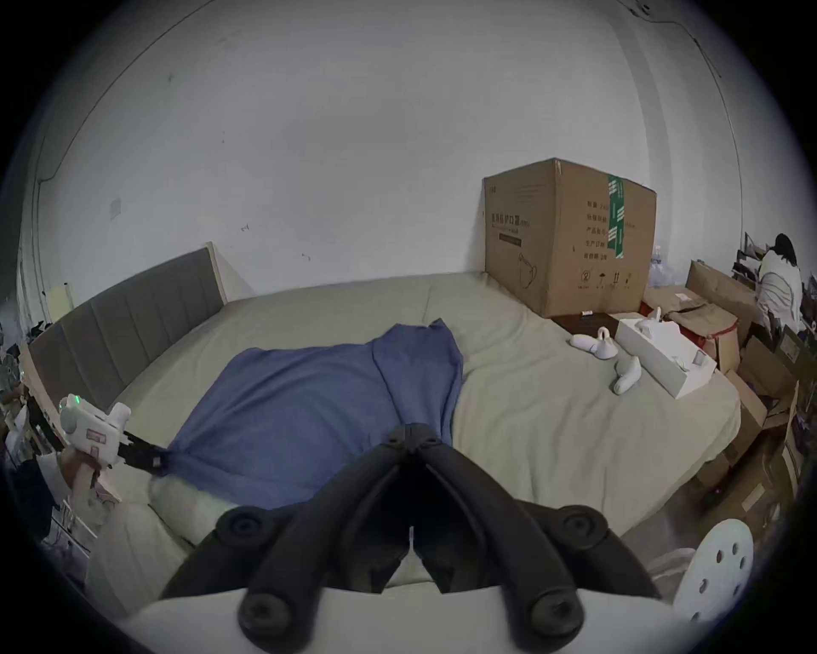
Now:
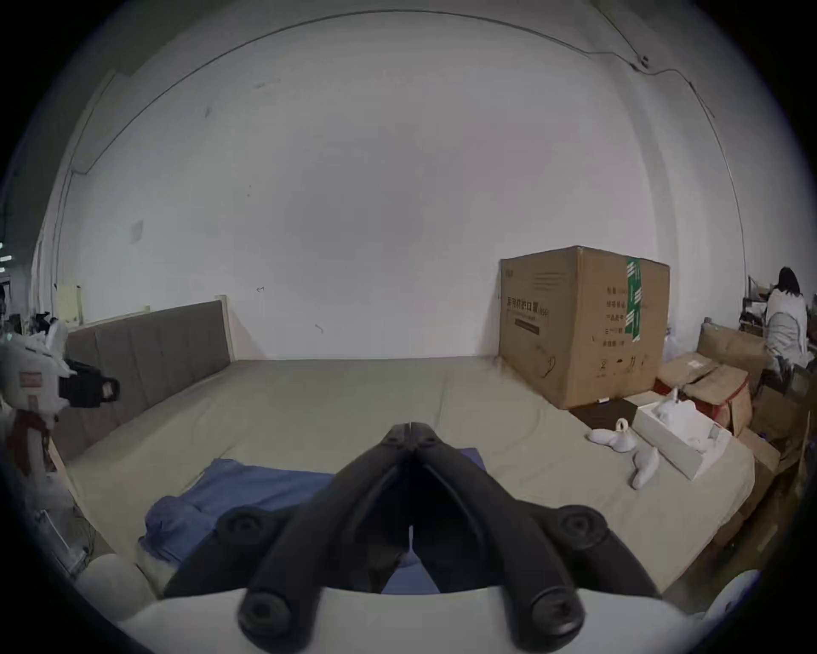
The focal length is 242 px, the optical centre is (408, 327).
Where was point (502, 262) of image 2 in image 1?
[485, 180]
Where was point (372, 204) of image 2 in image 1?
[349, 130]
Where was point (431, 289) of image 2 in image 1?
[414, 208]
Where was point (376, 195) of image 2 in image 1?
[353, 121]
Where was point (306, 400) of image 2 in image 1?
[297, 321]
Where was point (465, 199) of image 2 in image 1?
[445, 119]
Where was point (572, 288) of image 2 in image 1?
[550, 199]
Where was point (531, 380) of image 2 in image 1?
[515, 291]
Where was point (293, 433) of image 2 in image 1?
[287, 349]
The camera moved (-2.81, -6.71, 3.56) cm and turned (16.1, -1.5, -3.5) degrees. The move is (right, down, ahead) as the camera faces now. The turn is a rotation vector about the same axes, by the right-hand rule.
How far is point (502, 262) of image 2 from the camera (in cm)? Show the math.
Match in image 1: (485, 180)
Lens distortion: too large to triangulate
Estimated depth ≈ 112.7 cm
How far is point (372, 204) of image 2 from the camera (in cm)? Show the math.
Match in image 1: (349, 130)
Lens distortion: too large to triangulate
Estimated depth ≈ 107.6 cm
